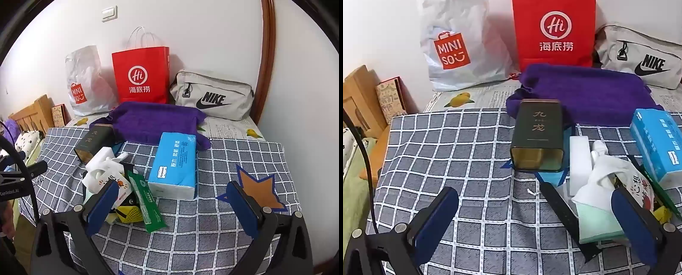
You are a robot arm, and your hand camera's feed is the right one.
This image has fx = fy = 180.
> Does the camera see the white glove at [601, 177] at a greater distance than pixel [634, 210]? Yes or no?
yes
> What distance separates pixel [440, 102] from the camera?
0.493m
> How far is the red paper bag at [553, 25] away from the grey Nike pouch at [642, 57]?
0.285m
> what depth is the white Miniso plastic bag at [455, 34] at
0.377m
> From the camera, how far is the checked cloth at [467, 155]?
0.340m
